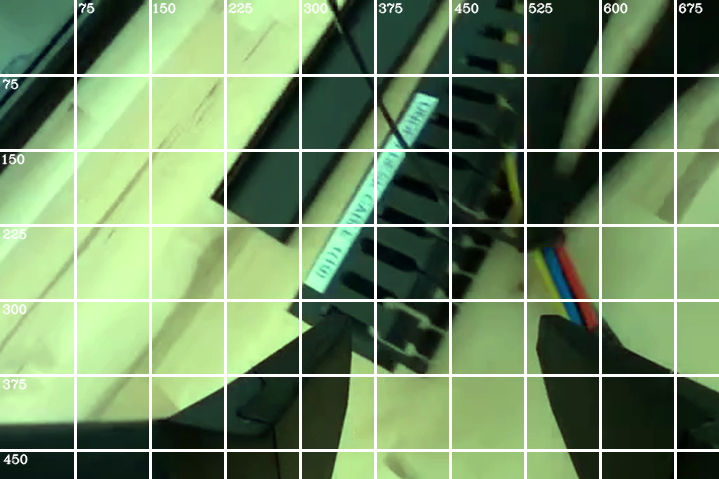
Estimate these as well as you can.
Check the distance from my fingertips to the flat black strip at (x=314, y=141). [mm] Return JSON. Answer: {"answer_mm": 178}
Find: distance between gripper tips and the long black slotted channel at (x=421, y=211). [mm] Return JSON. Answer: {"answer_mm": 80}
